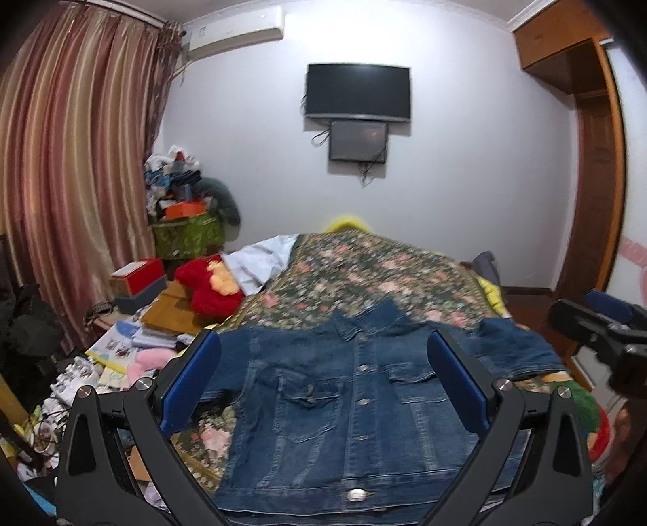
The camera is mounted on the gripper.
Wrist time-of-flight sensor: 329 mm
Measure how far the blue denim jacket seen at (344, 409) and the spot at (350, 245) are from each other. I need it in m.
0.75 m

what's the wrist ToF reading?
329 mm

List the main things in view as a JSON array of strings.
["denim jacket", "bed with floral cover", "wall-mounted TV", "air conditioner", "striped curtain", "red plush item", "wooden door", "white cloth", "pile of clutter", "gripper arms with blue pads"]

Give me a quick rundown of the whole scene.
It's a cluttered bedroom with a denim garment laid out on a floral-covered bed, and black grippers with blue pads reaching in from both sides. A TV and an air conditioner are mounted on the white wall behind. Books, boxes and a red plush item are piled up on the left by a striped curtain.

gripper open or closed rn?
The grippers are open, with their blue-padded jaws spread apart.

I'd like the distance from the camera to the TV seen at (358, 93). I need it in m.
1.43 m

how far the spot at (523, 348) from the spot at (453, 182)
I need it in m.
1.53 m

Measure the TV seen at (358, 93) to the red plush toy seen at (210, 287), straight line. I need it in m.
1.56 m

